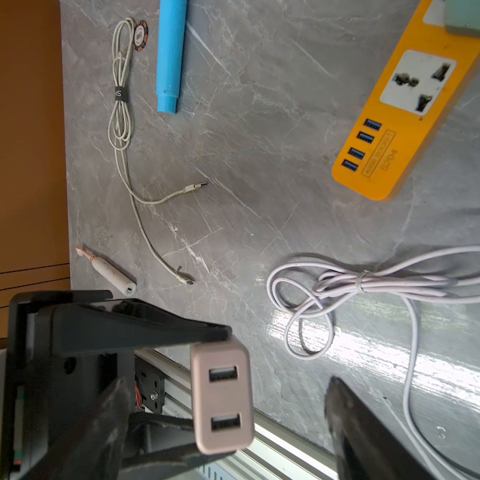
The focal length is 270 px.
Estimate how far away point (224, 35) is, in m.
0.329
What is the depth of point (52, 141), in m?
0.662
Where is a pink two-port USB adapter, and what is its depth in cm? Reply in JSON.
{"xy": [222, 395], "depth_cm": 11.8}
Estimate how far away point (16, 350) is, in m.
0.126
